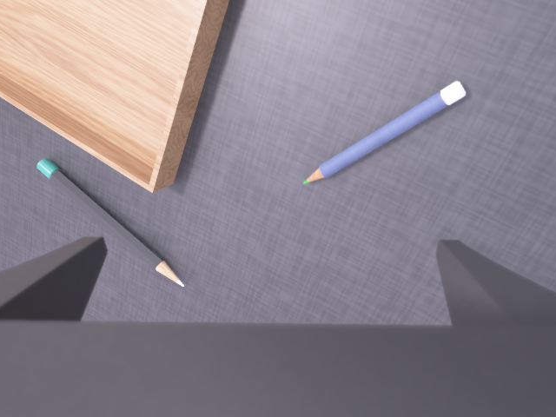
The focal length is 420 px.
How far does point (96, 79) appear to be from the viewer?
0.296 metres

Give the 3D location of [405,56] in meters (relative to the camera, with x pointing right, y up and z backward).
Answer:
(0.066, 0.079, -0.213)

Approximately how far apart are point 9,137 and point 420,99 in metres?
0.327

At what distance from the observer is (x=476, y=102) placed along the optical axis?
20.6cm

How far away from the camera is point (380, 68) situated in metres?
0.220

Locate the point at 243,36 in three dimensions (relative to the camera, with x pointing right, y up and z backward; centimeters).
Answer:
(-2.0, 10.0, -24.5)

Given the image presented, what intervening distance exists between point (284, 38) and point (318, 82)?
0.031 m

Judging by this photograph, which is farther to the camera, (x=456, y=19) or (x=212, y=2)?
(x=212, y=2)

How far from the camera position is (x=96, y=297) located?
38.2 centimetres

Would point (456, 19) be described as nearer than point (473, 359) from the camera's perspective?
No

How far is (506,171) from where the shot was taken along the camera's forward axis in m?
0.211

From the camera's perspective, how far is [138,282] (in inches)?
13.92

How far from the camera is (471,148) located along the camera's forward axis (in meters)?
0.214

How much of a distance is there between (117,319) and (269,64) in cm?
26.6

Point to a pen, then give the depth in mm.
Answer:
(390, 130), 220 mm

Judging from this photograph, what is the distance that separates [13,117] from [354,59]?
11.01 inches

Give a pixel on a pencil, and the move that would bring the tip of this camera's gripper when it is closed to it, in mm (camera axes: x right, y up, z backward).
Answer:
(106, 219), offset (-130, 1, -224)

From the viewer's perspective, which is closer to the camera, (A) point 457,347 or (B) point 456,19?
(A) point 457,347

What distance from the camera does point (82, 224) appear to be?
0.357 m
